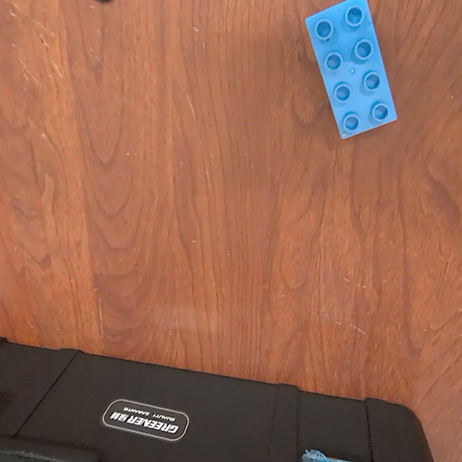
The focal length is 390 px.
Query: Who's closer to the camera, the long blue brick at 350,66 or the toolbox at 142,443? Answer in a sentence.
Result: When the long blue brick at 350,66 and the toolbox at 142,443 are compared by distance to the camera, the closer is the long blue brick.
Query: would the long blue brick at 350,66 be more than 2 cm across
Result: Yes.
